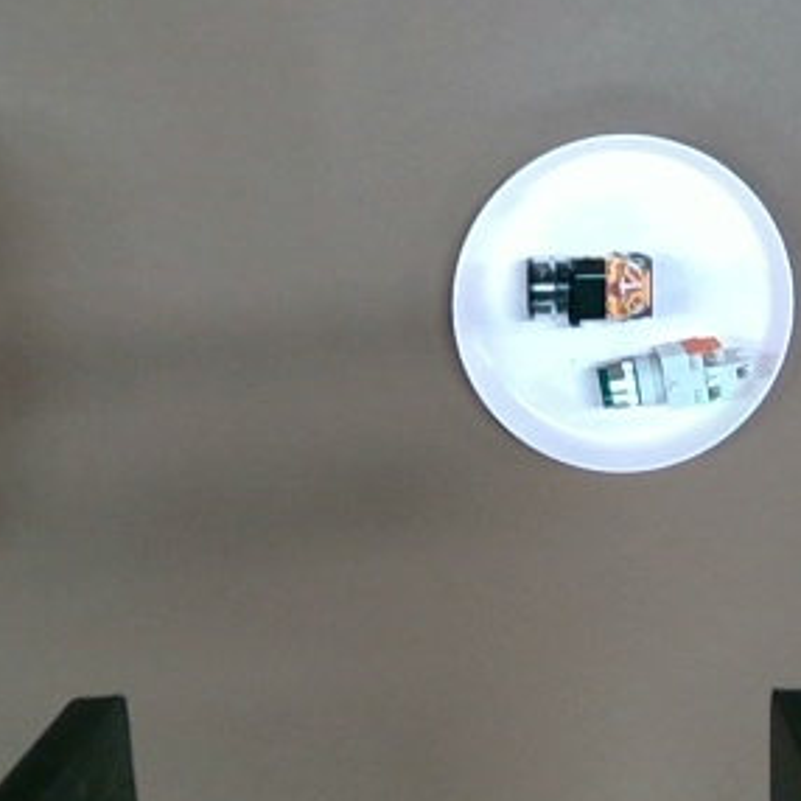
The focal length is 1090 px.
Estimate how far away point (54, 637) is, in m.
0.638
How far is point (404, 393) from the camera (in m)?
0.613
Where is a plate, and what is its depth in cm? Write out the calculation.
Pixel: (606, 194)
Edges: (452, 303), (791, 303)
Span in the image = 791 - 452 = 339 px
True span ~ 18.6 cm
Distance from the camera = focal length * true span / span in the image = 1090 * 18.6 / 339 = 59.8 cm
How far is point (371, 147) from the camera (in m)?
0.593
